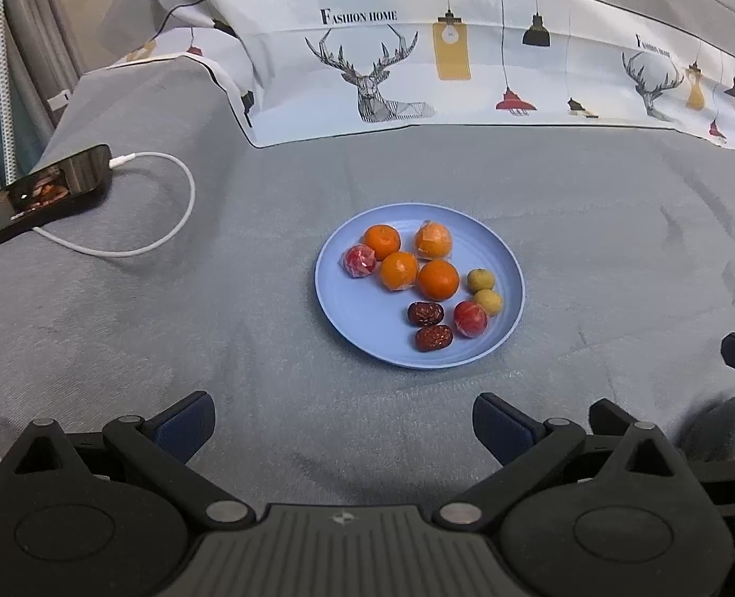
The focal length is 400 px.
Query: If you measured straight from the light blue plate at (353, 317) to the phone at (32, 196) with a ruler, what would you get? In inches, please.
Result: About 12.0 inches, straight-line.
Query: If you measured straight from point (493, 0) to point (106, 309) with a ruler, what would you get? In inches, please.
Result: About 28.4 inches, straight-line.
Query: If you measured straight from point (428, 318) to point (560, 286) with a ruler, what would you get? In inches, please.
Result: About 6.3 inches, straight-line.
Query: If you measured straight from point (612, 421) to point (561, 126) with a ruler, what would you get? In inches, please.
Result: About 25.0 inches, straight-line.
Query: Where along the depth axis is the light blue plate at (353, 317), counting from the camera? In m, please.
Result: The light blue plate at (353, 317) sits about 0.363 metres away.
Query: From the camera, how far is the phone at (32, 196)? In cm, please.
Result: The phone at (32, 196) sits about 22.8 centimetres away.
